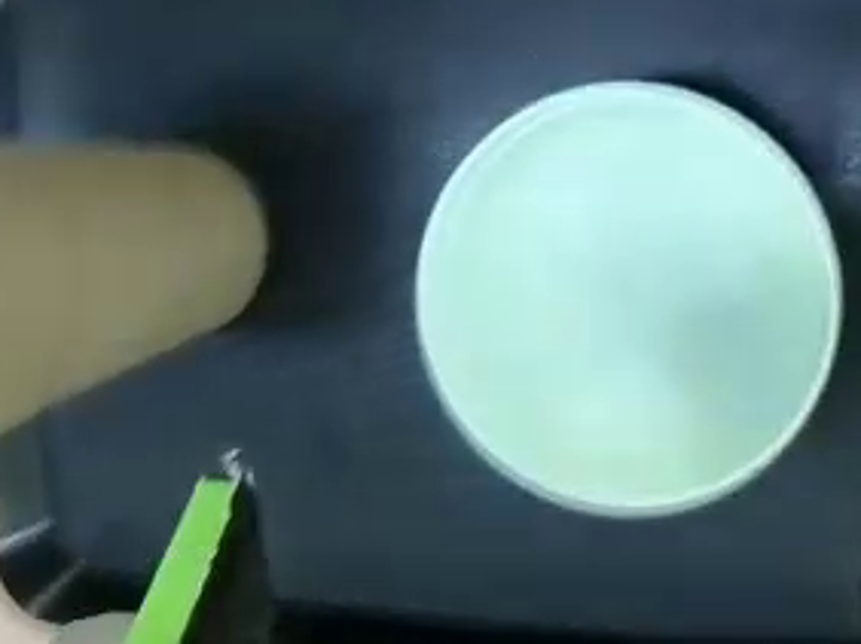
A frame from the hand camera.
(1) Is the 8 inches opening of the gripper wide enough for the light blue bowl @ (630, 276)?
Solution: yep
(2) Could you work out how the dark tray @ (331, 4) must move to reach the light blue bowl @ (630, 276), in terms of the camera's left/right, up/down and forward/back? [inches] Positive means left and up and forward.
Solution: [-3.8, -3.4, -3.0]
